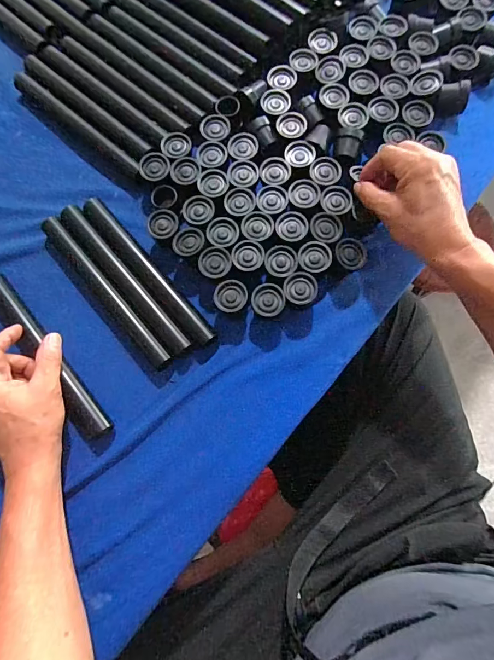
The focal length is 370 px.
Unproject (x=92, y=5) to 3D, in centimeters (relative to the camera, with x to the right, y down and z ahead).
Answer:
(-20.5, -43.0, 49.5)

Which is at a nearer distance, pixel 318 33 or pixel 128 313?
pixel 128 313

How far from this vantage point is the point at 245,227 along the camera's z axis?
0.409 m

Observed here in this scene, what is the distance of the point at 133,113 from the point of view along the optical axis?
0.460m

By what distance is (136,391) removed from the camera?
394 millimetres

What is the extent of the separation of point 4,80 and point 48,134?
0.107 m

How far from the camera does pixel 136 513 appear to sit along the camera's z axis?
371 mm

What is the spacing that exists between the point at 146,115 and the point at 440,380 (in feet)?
1.639

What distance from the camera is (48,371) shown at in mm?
362

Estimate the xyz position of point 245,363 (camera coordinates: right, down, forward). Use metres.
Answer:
(-0.001, 0.037, 0.408)

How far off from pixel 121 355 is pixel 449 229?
34.4 cm

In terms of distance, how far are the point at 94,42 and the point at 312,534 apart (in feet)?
2.188

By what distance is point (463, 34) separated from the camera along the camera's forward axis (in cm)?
45.1

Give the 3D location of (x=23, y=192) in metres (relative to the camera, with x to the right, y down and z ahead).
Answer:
(-0.277, -0.170, 0.464)

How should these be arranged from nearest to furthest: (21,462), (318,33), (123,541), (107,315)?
(21,462) < (123,541) < (107,315) < (318,33)

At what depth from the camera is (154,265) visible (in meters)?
0.421

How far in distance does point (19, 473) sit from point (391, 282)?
1.353 ft

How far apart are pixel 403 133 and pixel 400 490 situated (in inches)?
16.16

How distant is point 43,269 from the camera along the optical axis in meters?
0.435

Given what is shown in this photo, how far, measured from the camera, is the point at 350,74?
1.455 feet

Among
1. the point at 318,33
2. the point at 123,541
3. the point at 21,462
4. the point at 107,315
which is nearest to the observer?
the point at 21,462

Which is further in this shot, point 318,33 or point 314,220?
point 318,33

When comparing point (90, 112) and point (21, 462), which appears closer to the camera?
point (21, 462)
